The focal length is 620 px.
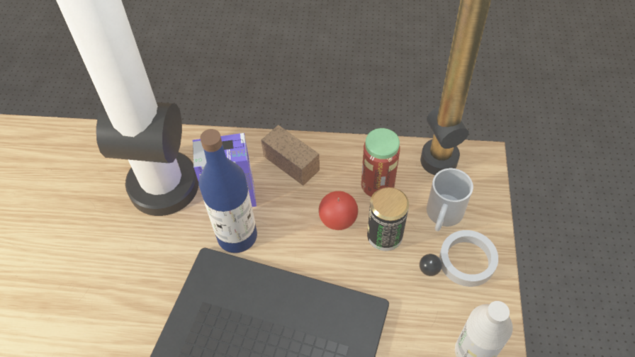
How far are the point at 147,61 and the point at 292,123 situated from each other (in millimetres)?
670

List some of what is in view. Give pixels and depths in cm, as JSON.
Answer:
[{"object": "bottle", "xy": [226, 197], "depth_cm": 97.5}, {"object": "box", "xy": [290, 154], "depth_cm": 118.1}]

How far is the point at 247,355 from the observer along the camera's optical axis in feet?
3.323

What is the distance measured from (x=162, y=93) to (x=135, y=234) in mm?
1301

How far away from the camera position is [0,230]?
116.9 centimetres

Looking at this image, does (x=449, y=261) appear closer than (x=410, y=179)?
Yes

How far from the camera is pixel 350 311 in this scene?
1.052 meters

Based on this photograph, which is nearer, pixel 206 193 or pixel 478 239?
pixel 206 193

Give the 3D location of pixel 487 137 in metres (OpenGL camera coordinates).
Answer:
(0.609, 0.146, -2.208)

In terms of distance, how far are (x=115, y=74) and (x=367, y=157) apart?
445mm

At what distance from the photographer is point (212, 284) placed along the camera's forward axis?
1.085 meters

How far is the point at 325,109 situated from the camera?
7.536 ft

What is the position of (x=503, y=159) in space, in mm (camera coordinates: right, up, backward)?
(373, 38, -1235)

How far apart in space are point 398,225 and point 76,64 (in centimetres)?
186.3

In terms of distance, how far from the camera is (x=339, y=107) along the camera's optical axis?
2301 millimetres

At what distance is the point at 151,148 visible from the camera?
3.348 ft

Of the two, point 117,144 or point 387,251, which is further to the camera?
point 387,251

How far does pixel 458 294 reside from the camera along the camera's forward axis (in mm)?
1078
